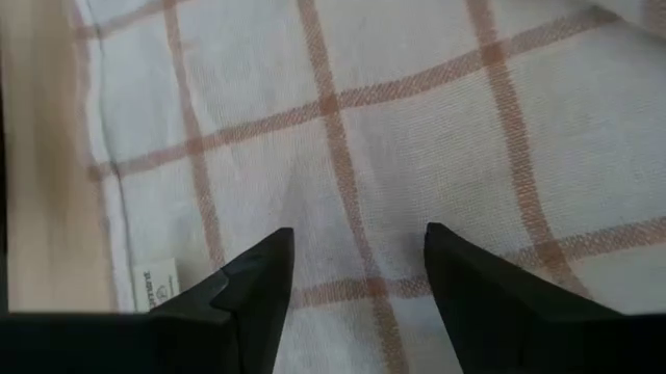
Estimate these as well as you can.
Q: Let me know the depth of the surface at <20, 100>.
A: approximately 153 mm
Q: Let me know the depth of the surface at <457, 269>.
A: approximately 85 mm
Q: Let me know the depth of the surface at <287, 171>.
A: approximately 118 mm
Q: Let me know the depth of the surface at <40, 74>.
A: approximately 151 mm
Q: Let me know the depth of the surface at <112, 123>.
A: approximately 139 mm
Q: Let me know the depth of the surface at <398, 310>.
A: approximately 107 mm
